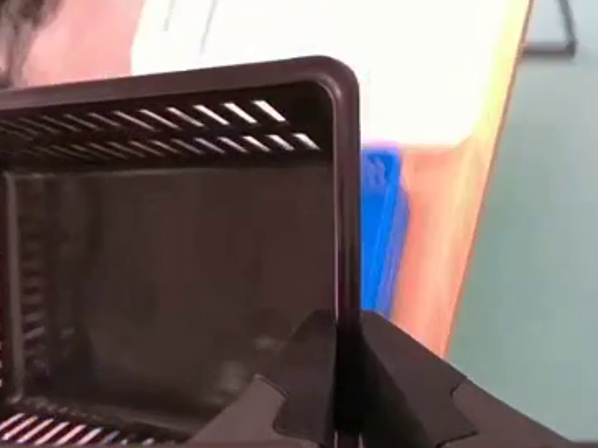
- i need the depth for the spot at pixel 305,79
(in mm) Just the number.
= 100
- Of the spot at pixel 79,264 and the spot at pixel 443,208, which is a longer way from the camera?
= spot at pixel 443,208
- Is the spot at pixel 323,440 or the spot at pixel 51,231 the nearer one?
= spot at pixel 323,440
